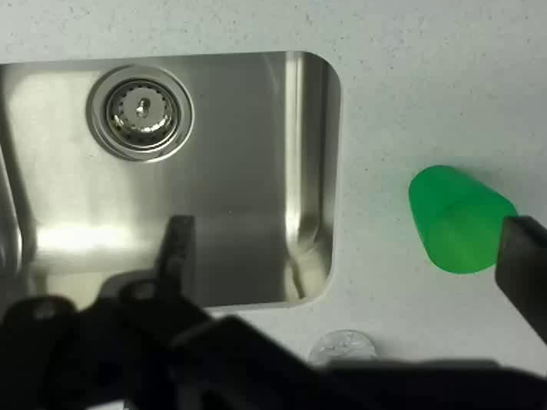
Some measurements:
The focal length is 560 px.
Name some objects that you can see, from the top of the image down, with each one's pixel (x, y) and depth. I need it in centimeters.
- metal sink strainer: [137, 113], 66.1 cm
- green plastic cup: [459, 219], 44.1 cm

